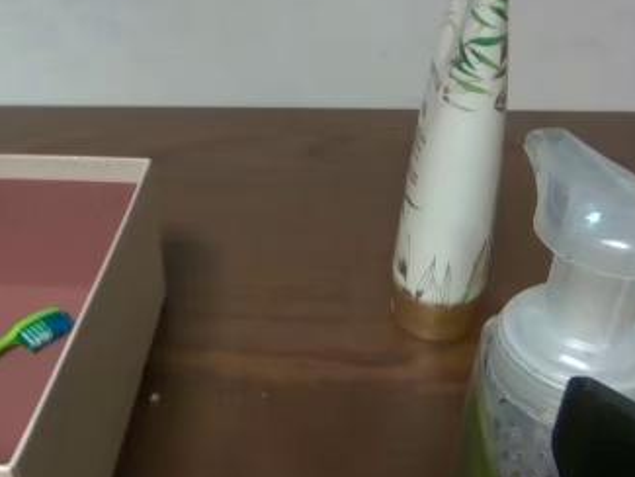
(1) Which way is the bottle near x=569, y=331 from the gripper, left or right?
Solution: right
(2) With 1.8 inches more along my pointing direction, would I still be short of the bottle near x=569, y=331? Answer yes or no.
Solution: yes
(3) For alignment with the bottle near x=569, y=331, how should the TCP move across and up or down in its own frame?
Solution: 3.3 inches right, 1.1 inches down
